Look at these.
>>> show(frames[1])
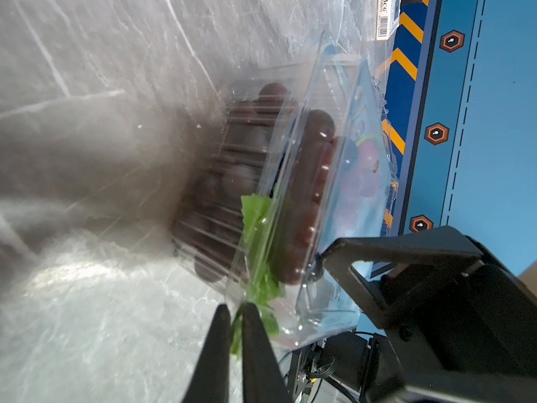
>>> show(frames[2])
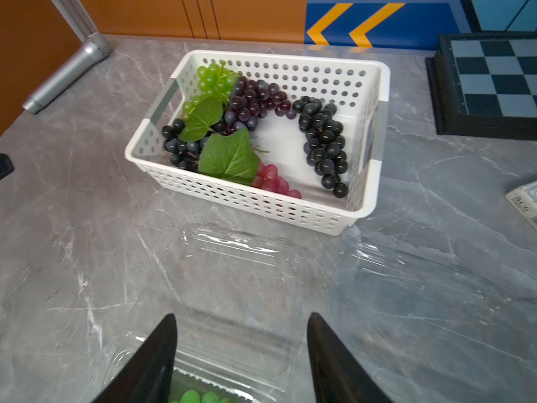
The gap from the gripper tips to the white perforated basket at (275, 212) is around 20 cm.
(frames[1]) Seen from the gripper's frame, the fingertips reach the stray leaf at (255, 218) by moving 1 cm to the right, 2 cm up and 3 cm forward.
